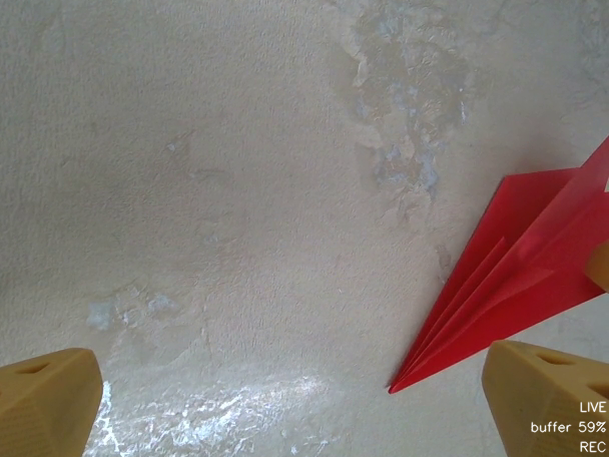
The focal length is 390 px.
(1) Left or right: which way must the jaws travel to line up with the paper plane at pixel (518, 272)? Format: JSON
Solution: {"value": "right"}
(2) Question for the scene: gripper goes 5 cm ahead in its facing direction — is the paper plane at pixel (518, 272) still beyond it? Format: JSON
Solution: {"value": true}
